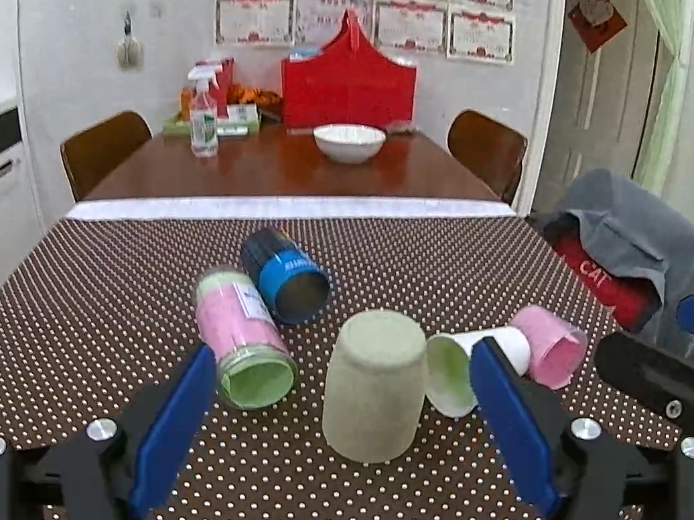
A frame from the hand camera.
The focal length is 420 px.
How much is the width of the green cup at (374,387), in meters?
0.069 meters.
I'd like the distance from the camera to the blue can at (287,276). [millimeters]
405 millimeters.
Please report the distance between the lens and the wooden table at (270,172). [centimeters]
84.8 centimeters.
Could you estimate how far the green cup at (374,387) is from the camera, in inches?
10.1 inches.
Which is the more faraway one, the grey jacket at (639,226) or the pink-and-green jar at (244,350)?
The grey jacket.
